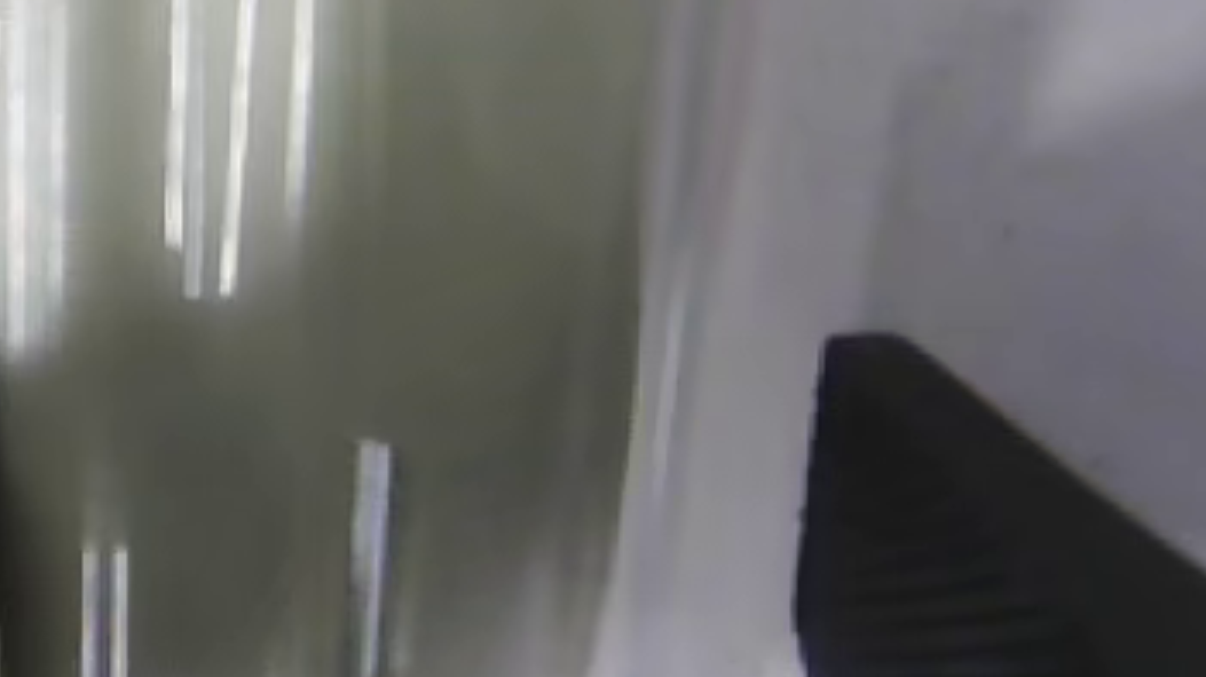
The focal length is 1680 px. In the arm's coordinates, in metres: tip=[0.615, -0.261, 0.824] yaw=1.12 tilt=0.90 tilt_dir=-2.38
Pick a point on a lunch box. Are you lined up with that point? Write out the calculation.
Lunch box: at (159, 201)
Spot straight below the gripper: (391, 456)
Offset right in the image ≈ 0.012 m (measured parallel to the ground, though from here the point appears left of the landing spot)
Offset up in the image ≈ 0.025 m
Image right, in the arm's axes = (cos(yaw), sin(yaw)) = (cos(1.12), sin(1.12)) = (0.436, 0.900)
Image up, in the arm's axes = (-sin(yaw), cos(yaw)) = (-0.900, 0.436)
Move = offset right × image right + offset up × image up = 0.012 × (0.436, 0.900) + 0.025 × (-0.900, 0.436) = (-0.017, 0.022) m
New position = tip + move = (0.615, -0.261) + (-0.017, 0.022) = (0.598, -0.239) m
Distance to move = √((-0.017)² + 0.022²) = 0.028 m
Lined up (within 0.02 m)? 0.028 ≥ 0.02, so no
